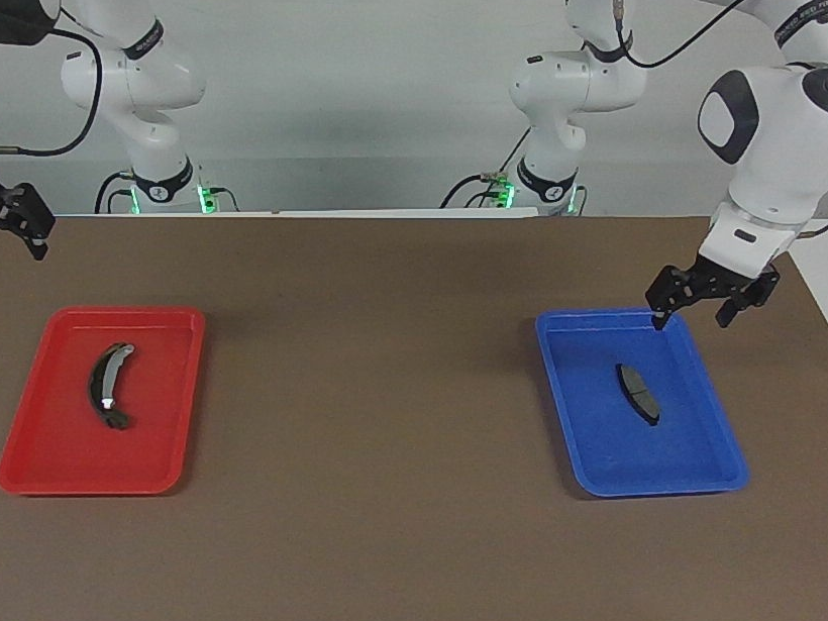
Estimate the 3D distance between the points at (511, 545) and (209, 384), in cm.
52.8
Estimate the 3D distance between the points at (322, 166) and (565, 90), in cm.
94.1
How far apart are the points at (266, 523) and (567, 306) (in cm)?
65.0
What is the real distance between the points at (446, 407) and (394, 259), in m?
0.33
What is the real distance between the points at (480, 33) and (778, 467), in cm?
121.8
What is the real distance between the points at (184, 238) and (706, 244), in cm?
90.0
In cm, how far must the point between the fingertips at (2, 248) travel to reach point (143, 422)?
35.2
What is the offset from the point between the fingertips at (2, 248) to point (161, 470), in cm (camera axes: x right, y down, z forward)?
12.1, 30.1, 19.9
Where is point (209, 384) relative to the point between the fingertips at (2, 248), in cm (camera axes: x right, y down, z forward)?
17.1, 18.1, 29.3
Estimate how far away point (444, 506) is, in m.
0.91
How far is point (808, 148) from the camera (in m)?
0.59
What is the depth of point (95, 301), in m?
1.11
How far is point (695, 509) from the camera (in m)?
0.91
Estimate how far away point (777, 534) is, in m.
0.89
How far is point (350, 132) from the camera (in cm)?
182.7
